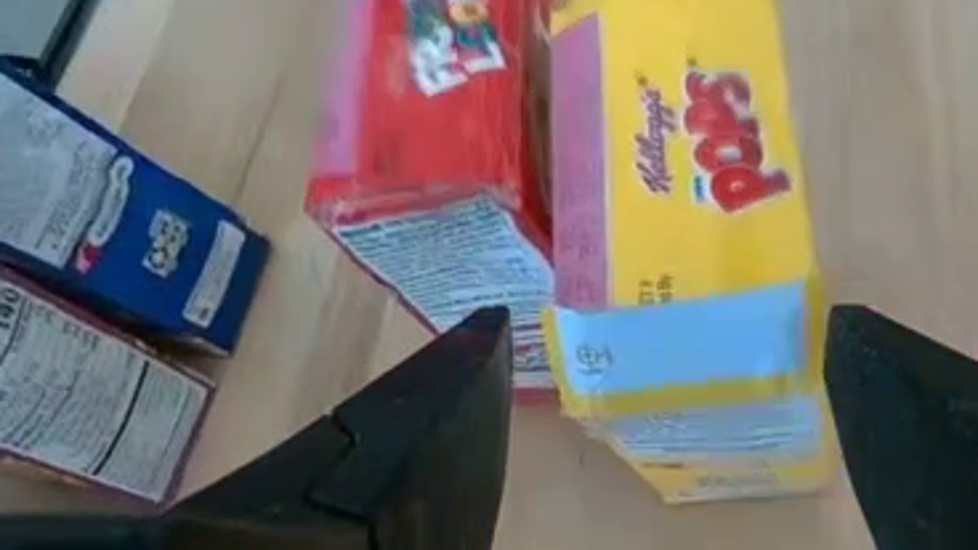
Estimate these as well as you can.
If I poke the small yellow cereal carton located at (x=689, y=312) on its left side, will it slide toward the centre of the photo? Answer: No.
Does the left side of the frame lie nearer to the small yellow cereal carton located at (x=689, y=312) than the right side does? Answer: No.
